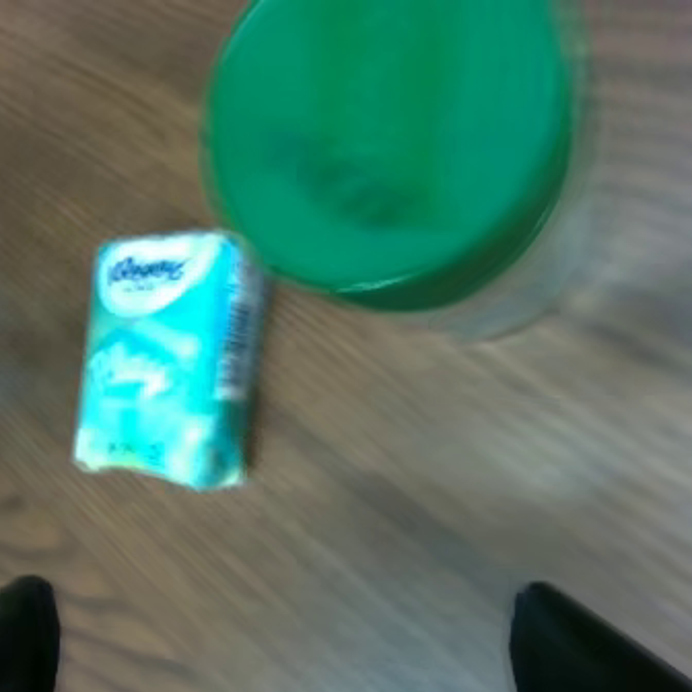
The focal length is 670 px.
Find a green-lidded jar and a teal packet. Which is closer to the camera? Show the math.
Green-lidded jar: at (394, 157), depth ≈ 10.8 cm
Teal packet: at (180, 285), depth ≈ 19.4 cm
Comparison: 10.8 < 19.4
Closer: green-lidded jar
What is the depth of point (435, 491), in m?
0.19
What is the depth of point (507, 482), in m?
0.18
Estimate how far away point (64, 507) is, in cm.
25.1
